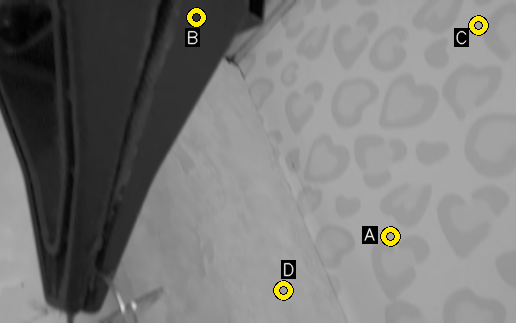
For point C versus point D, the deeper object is point C.
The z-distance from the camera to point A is 600 mm.
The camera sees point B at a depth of 90 mm.
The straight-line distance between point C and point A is 267 mm.
